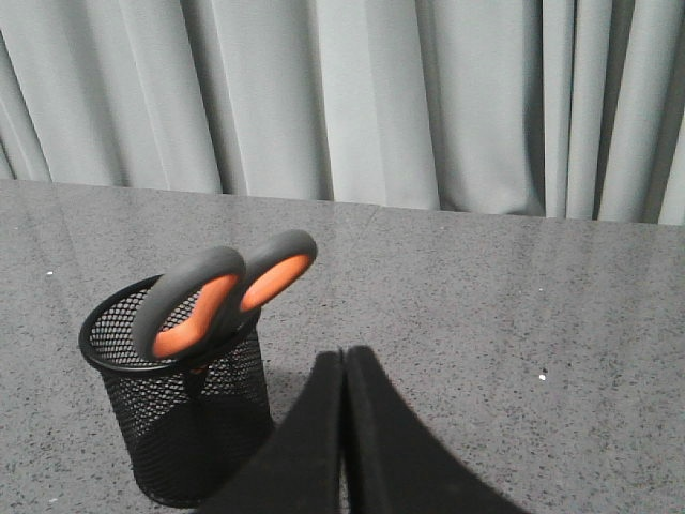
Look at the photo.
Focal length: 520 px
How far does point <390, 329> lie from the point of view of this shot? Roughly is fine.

40 centimeters or so.

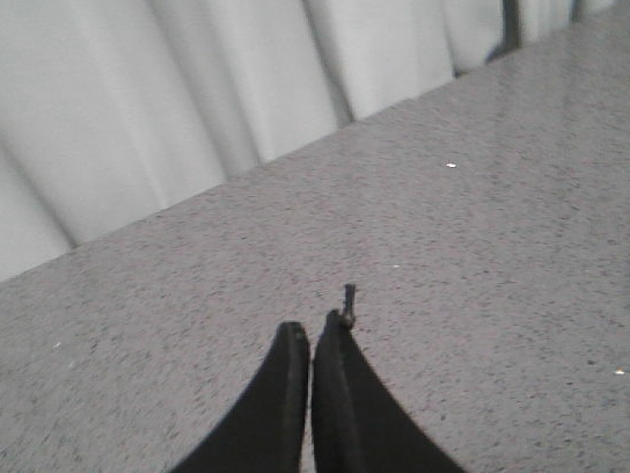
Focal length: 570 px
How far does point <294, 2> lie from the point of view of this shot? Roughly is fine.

50 centimeters or so.

